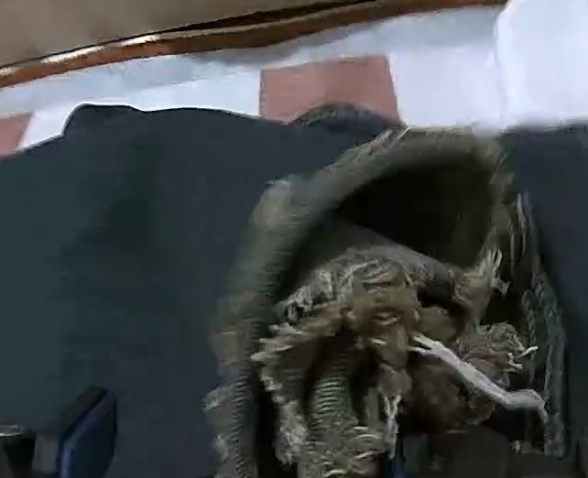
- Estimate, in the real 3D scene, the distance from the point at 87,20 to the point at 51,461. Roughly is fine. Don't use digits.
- three hundred fifty-four millimetres
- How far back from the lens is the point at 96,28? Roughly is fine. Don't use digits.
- three hundred ninety-six millimetres
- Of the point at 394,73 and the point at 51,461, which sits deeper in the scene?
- the point at 394,73
